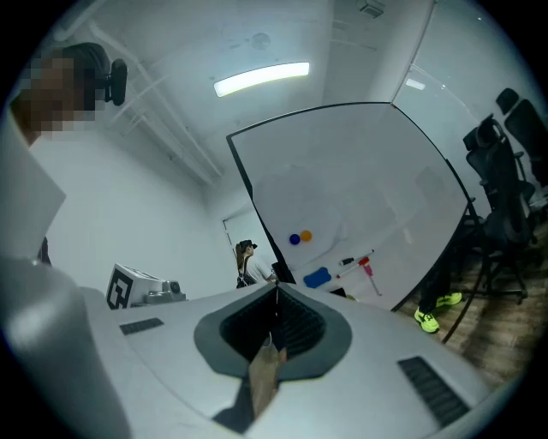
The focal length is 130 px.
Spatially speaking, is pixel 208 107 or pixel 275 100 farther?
pixel 275 100

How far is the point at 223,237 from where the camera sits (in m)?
2.658

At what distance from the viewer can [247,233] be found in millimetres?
2637

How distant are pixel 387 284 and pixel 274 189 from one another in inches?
18.61

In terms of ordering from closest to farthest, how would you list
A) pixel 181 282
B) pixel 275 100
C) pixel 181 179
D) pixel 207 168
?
pixel 181 282 < pixel 275 100 < pixel 181 179 < pixel 207 168

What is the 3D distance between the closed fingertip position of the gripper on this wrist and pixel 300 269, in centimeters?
26.6

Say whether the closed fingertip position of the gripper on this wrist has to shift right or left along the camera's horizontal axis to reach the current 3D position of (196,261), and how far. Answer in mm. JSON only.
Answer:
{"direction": "left", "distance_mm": 1247}

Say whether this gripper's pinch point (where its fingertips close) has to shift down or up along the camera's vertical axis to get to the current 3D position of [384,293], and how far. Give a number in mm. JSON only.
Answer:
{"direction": "down", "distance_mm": 176}

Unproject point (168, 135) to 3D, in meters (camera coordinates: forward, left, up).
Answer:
(1.421, 1.650, 1.283)

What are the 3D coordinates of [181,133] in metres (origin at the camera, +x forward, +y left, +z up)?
(1.629, 1.585, 1.427)

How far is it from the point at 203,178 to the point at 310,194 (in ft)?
9.638

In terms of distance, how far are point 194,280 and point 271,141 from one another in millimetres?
1963

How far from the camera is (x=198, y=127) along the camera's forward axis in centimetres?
179.3

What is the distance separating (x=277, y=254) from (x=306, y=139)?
460mm

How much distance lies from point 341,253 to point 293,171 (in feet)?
1.014

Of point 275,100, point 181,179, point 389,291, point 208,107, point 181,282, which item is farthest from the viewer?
point 181,179

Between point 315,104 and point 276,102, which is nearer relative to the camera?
point 276,102

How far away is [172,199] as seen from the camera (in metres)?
1.766

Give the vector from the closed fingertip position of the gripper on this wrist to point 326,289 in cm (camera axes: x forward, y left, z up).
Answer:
(21.5, -14.7, -14.3)

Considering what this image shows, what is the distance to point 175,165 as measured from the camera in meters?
2.091

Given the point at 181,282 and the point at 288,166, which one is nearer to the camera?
the point at 288,166

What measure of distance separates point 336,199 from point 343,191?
4.1cm

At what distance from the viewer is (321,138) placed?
476 millimetres

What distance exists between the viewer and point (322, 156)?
17.58 inches

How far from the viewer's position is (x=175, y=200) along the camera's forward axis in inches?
72.03

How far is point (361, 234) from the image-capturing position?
35.5 centimetres

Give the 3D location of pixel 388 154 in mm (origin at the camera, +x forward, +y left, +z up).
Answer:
(437, -502, 288)
